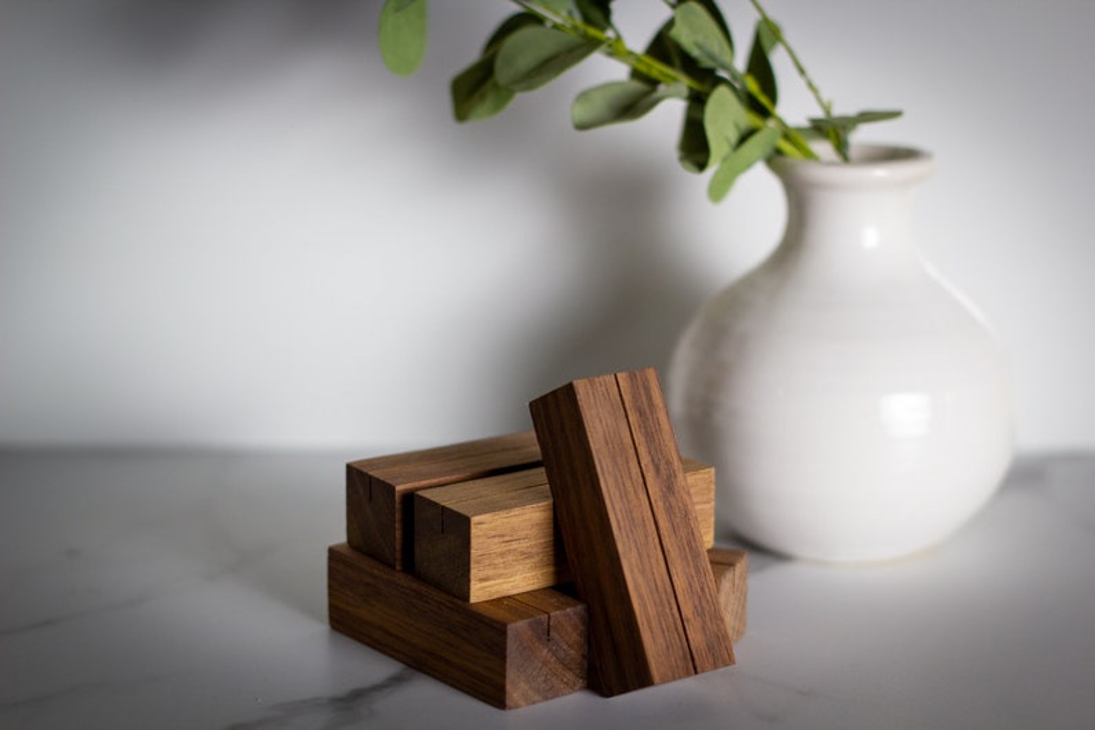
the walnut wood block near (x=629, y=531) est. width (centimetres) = 3.6
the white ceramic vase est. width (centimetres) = 12.8
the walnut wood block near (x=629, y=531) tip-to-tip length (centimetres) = 8.5
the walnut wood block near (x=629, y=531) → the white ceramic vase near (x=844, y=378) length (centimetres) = 11.9
